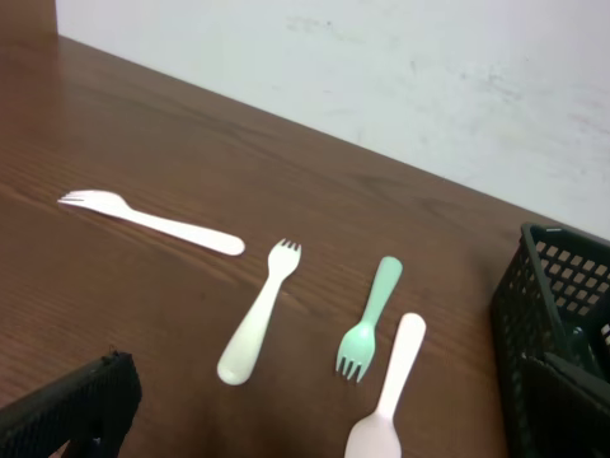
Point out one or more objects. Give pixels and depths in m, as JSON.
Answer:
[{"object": "forks", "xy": [256, 316], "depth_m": 0.311}]

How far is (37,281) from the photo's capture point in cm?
29.1

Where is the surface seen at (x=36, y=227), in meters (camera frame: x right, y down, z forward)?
(-0.208, -0.001, 0.329)

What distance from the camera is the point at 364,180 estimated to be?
1.742 ft

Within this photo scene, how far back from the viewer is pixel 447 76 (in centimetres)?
53.1

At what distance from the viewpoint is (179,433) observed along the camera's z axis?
0.234m

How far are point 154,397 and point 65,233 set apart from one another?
0.162m

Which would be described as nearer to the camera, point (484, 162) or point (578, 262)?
point (578, 262)

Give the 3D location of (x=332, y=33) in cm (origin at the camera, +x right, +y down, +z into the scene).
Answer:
(3.6, -25.7, 54.0)

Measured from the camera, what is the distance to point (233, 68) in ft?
1.978

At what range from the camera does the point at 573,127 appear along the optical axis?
0.521 metres

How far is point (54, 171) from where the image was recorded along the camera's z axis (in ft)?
1.276

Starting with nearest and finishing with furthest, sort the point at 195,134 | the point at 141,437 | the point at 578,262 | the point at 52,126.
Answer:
1. the point at 141,437
2. the point at 578,262
3. the point at 52,126
4. the point at 195,134

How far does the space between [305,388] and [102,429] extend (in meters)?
0.202

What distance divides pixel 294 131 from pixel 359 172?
119mm

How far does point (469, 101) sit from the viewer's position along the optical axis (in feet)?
1.768

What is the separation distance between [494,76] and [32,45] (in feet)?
2.083

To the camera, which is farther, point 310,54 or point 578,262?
point 310,54
